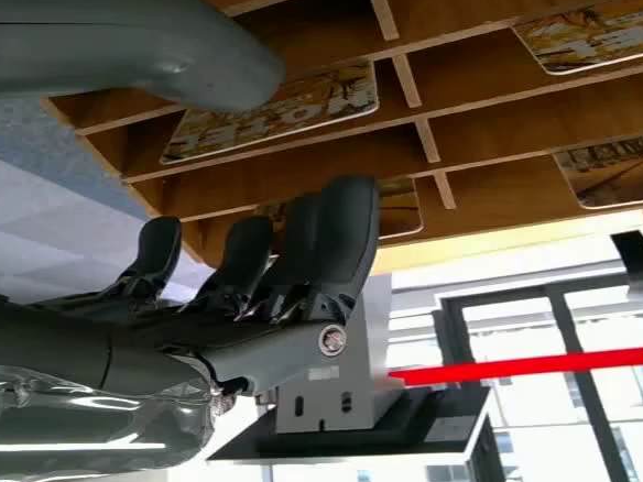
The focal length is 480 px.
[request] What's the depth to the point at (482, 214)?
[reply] Around 21cm.
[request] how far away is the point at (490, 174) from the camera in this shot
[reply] It's 21cm away.
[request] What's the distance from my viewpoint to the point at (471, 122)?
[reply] It's 19cm away.
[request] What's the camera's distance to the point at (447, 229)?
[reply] 21cm or so.
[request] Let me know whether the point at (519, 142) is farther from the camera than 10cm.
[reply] yes
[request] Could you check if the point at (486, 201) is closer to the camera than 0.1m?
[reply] no
